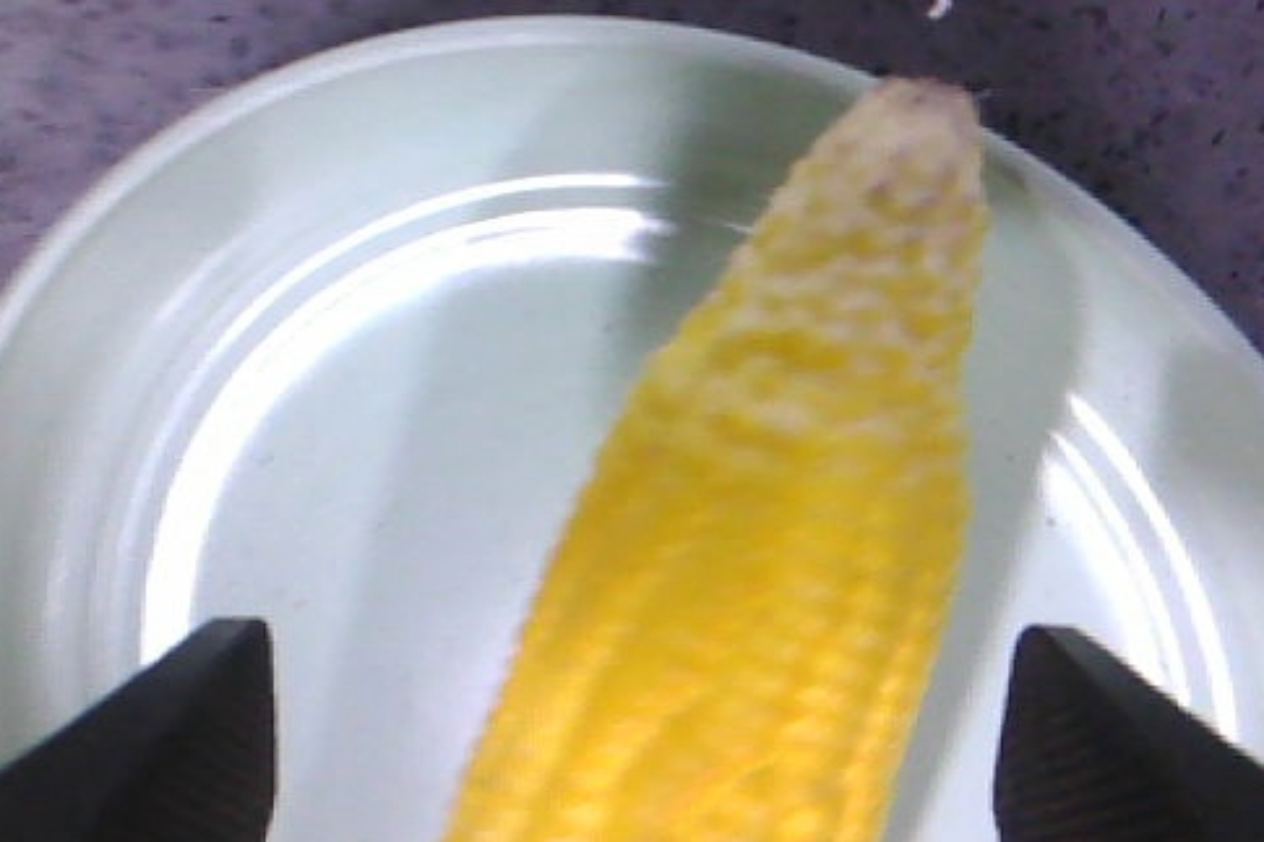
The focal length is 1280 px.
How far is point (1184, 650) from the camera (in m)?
0.152
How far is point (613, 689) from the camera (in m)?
0.122
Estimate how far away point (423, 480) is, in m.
0.182
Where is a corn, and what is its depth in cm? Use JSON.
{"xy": [751, 619], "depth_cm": 12.0}
